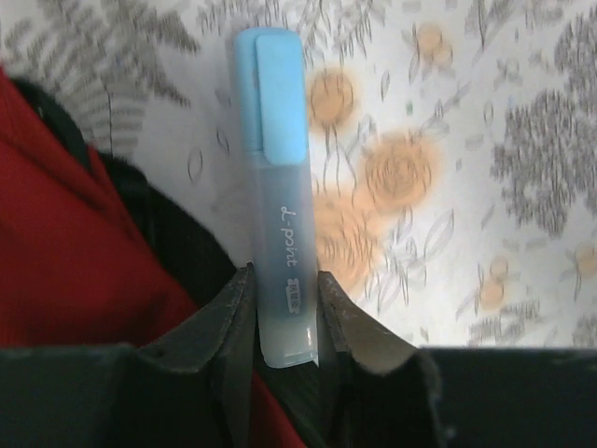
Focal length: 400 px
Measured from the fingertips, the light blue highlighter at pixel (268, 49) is 7.9cm away.
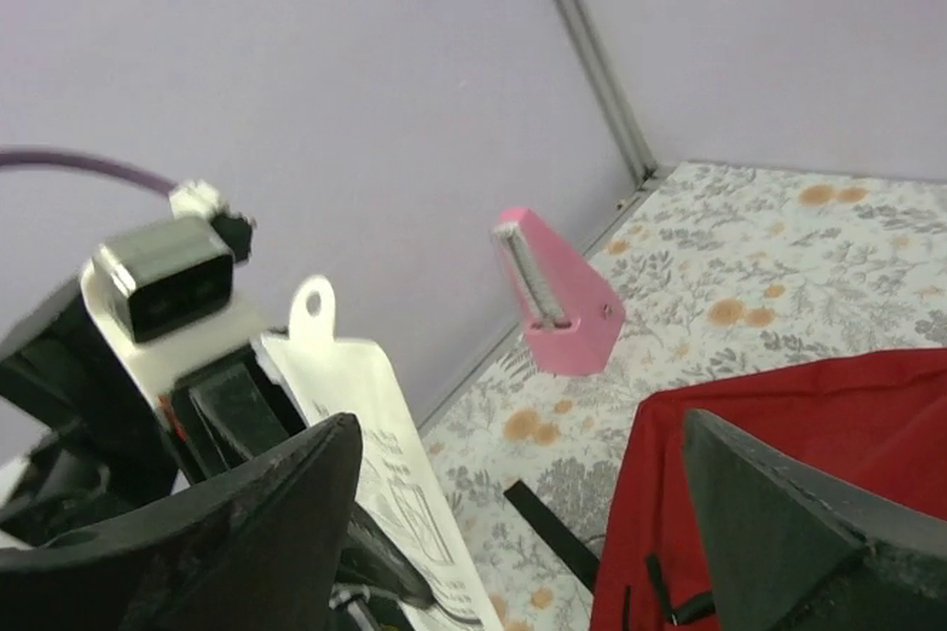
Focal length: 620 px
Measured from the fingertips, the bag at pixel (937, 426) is 36.3cm away.
